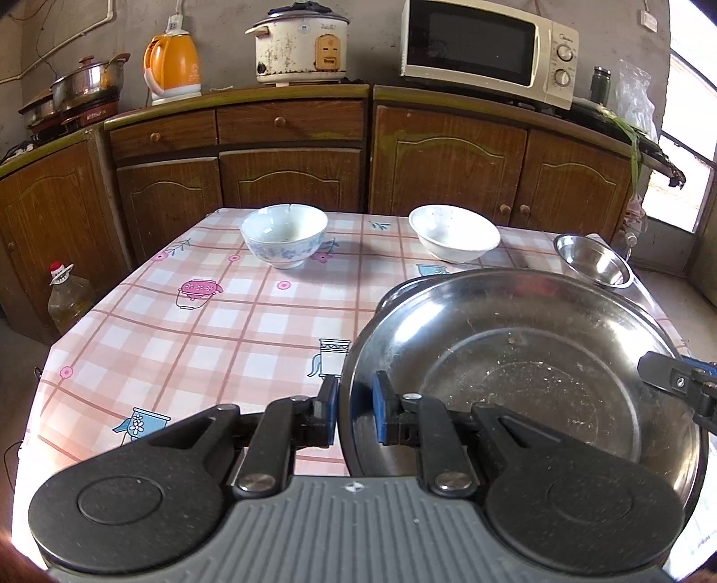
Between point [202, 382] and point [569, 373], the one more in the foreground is point [569, 373].
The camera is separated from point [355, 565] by 41 millimeters.
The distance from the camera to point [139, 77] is 796 millimeters.
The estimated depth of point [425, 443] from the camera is 76 millimeters.
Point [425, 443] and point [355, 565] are 40 millimeters apart.
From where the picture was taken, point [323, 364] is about 359 millimeters away.
